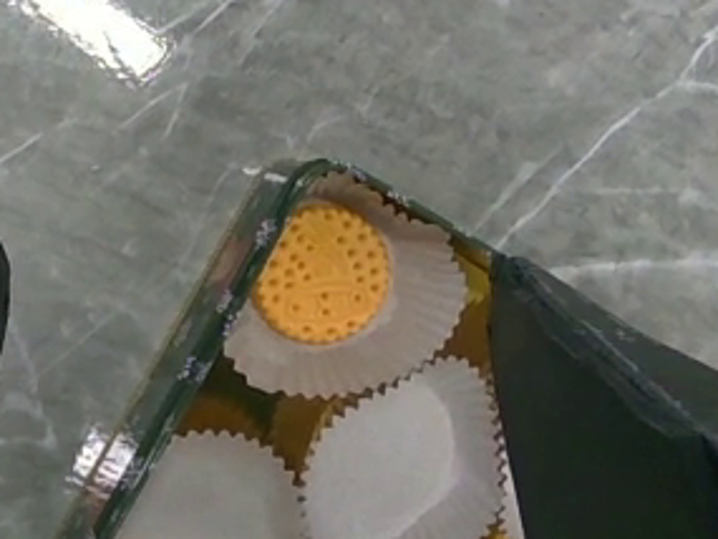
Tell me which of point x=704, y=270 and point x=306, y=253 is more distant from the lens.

point x=704, y=270

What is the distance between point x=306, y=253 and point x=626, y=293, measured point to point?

0.137 m

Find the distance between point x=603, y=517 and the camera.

0.104 m

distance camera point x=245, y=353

0.326 m

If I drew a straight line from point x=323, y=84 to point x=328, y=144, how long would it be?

0.022 m

